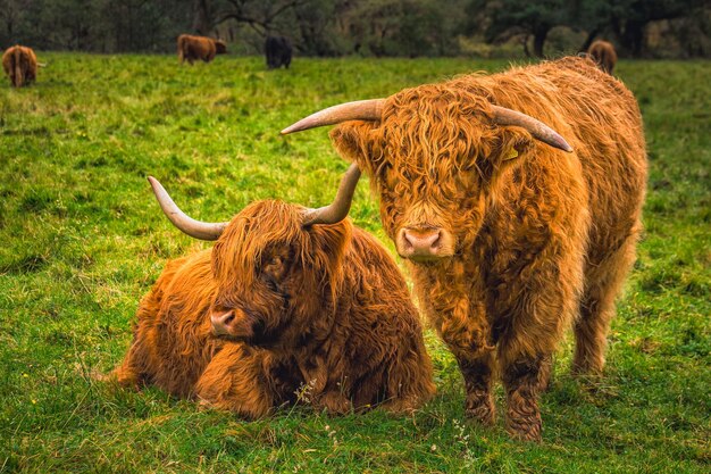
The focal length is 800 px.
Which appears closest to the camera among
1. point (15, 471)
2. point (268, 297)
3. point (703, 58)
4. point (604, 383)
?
point (15, 471)

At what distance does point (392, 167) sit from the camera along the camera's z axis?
3.58 metres

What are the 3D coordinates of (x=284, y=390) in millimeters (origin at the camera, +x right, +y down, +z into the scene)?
(-403, 871, 4570)

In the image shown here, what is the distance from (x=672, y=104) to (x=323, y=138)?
390 inches

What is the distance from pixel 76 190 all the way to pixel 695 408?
672 centimetres

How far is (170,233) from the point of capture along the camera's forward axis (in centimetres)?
805

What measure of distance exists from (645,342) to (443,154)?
3.60 metres

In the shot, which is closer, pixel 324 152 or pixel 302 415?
pixel 302 415

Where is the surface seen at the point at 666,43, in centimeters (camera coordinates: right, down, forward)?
(1721, -1070, 4456)

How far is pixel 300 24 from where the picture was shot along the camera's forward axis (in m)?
40.0

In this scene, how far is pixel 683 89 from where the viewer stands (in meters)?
21.5

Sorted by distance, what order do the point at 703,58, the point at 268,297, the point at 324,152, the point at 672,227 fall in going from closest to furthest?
the point at 268,297, the point at 672,227, the point at 324,152, the point at 703,58

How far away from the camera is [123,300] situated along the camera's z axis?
21.7ft

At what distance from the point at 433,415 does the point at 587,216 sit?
4.48 feet

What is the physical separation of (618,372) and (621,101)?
1.95m

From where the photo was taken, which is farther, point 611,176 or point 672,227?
point 672,227

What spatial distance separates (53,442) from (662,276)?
5785mm

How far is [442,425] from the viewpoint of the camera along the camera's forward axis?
433cm

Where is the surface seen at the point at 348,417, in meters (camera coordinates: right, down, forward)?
(-0.04, 0.98, 4.36)

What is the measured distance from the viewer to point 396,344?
4680 mm

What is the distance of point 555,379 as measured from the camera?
562cm

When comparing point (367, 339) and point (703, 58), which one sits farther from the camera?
point (703, 58)

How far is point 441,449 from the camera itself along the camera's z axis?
13.2 feet
